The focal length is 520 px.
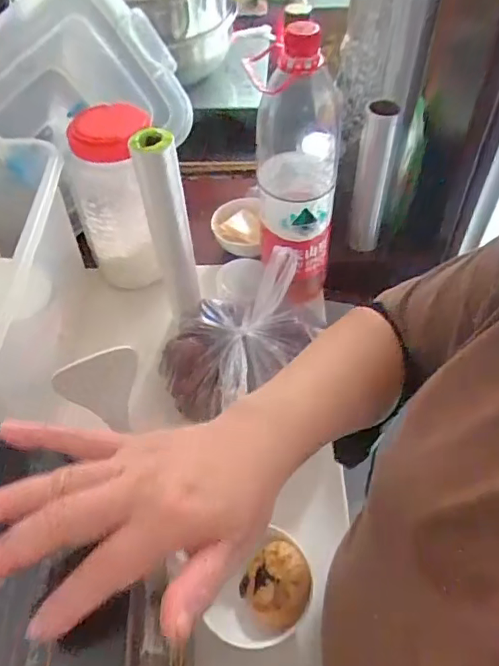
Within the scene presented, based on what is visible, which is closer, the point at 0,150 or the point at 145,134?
the point at 145,134

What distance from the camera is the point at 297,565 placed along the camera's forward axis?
41.8cm

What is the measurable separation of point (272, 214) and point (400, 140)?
202 mm

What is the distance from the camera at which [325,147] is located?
0.692 metres

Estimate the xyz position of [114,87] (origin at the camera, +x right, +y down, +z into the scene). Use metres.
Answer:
(-0.193, -0.352, 0.740)

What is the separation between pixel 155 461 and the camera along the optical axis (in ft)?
0.828

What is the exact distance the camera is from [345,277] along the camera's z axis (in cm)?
77.0

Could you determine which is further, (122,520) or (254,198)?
(254,198)

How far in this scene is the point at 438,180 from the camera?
27.20 inches

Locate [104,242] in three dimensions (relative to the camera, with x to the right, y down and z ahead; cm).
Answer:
(-18.0, -11.2, 64.0)

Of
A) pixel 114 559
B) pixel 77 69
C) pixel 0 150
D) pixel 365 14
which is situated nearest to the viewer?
pixel 114 559

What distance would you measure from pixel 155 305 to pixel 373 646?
0.464 metres

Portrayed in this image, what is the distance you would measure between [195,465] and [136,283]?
0.486m

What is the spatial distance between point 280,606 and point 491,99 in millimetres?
614

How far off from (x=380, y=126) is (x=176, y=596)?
530 millimetres

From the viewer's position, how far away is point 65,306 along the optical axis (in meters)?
0.616

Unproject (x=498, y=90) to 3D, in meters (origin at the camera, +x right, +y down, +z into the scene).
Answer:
(0.300, -0.293, 0.624)

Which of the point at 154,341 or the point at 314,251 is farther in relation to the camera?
the point at 154,341

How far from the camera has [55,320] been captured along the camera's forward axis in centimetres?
60.3

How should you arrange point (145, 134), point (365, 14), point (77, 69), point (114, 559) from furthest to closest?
point (77, 69) → point (365, 14) → point (145, 134) → point (114, 559)

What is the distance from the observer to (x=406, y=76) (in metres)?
0.582

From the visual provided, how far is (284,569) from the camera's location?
0.417 meters

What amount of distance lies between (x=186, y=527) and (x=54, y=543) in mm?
57
